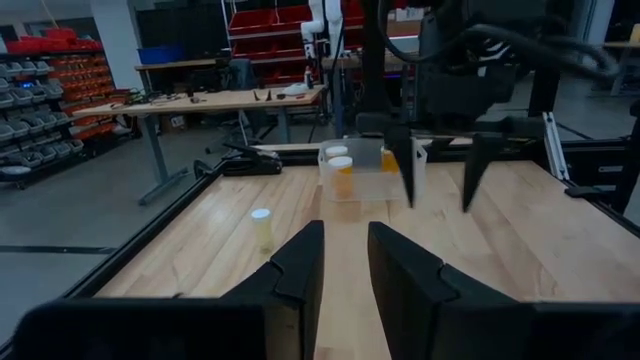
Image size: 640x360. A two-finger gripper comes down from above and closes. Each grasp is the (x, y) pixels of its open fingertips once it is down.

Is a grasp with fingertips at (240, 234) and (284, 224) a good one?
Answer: Yes

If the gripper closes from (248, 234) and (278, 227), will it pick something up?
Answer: Yes

